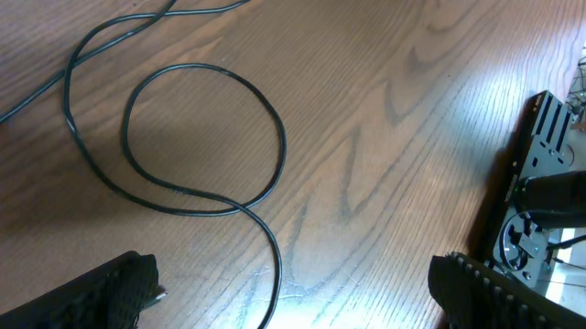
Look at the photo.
For point 403,15 versus point 368,258, the deeper object is point 403,15.
Going straight from point 403,15 to point 175,139 covers 36.2 cm.
The picture puts point 168,116 at a depth of 28.8 cm.
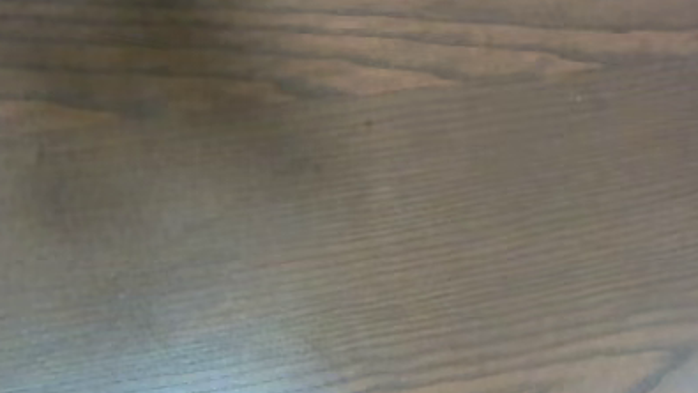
For point 287,220 versus point 660,315, the deeper object is point 660,315.
Going straight from point 258,314 to point 131,367 covers 6.6 cm.
The picture puts point 258,314 at a depth of 28.1 cm.
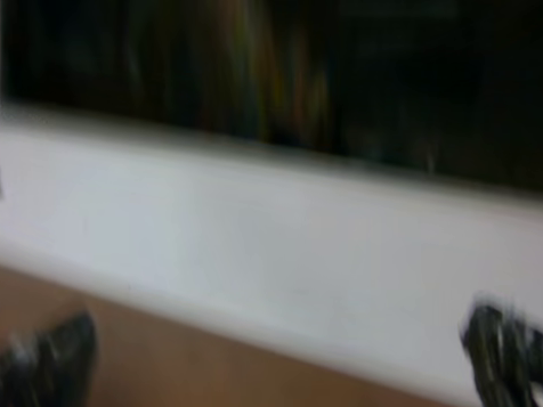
For point 302,197 versus point 50,153, the deeper object is point 50,153.
Going straight from point 13,334 to point 191,54 covers 65.3 cm.
The picture puts point 13,334 at a depth of 66.6 cm.
